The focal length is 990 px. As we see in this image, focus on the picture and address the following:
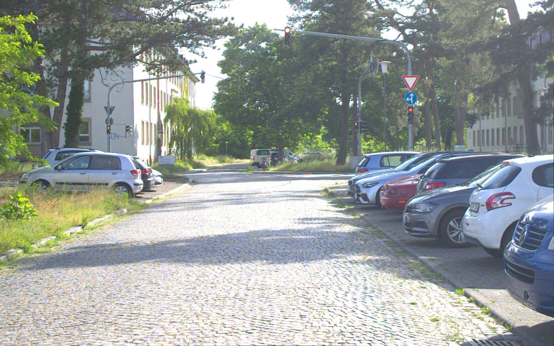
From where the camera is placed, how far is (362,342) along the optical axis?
8046mm

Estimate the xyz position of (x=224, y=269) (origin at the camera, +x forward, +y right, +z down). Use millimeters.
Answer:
(12613, -644, 1273)

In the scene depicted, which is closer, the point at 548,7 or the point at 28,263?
the point at 28,263

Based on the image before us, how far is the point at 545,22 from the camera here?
31.4 m

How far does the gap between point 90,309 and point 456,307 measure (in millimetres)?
3731

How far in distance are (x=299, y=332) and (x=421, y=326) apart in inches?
46.4

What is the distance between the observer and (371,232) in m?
19.4

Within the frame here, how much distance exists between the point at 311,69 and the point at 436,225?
58985mm

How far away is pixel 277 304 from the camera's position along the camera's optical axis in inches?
390

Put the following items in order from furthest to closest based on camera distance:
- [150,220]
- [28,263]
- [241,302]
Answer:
[150,220]
[28,263]
[241,302]

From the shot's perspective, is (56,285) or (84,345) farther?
(56,285)

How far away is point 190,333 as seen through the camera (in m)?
8.36

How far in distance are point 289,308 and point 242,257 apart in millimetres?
4562

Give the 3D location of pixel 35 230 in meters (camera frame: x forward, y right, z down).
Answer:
(16.83, -4.08, 1.03)

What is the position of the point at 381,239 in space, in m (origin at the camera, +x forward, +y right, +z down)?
(18.04, 1.93, 1.26)

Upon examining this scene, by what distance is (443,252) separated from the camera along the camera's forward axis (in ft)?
50.7

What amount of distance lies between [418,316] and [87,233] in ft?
36.8

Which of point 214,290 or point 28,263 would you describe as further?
point 28,263

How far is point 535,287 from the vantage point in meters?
7.95

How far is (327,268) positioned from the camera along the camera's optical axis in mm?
12951

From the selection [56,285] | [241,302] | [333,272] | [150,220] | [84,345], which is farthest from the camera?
[150,220]

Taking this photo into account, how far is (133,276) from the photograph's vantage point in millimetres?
12016

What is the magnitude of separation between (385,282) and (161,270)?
2.96 m
